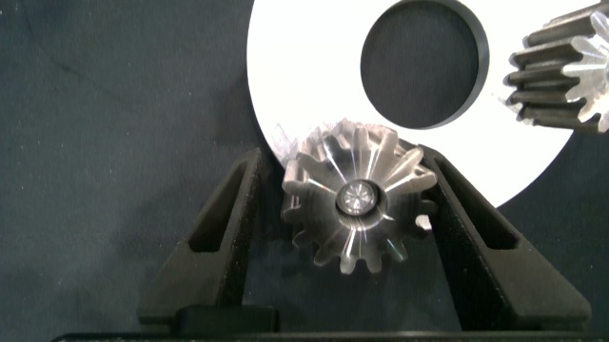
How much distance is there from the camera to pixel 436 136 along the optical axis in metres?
0.123

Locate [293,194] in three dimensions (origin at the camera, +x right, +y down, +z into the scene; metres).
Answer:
(-0.005, 0.007, 0.098)

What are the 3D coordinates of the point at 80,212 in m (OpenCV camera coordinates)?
(-0.105, 0.019, 0.142)

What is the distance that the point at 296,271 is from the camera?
0.480 feet

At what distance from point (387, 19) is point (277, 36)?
0.045m

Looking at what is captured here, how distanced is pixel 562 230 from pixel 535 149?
4.8 centimetres

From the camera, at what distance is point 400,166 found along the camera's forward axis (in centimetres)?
9.5

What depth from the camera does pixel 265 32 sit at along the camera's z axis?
115 millimetres

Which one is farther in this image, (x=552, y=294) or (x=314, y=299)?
(x=314, y=299)

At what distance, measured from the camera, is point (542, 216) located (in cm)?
13.9

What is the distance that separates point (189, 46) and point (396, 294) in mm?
145

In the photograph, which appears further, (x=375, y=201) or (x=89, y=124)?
(x=89, y=124)

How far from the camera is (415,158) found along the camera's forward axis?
0.315 feet

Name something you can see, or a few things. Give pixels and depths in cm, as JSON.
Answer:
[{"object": "larger gear", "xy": [357, 205], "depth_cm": 10.0}, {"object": "white disc", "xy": [304, 77], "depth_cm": 11.7}]

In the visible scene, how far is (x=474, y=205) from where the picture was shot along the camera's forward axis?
9.2 cm

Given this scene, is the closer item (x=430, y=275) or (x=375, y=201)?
(x=375, y=201)

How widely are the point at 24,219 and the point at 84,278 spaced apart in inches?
1.50

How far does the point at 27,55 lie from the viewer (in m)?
0.128
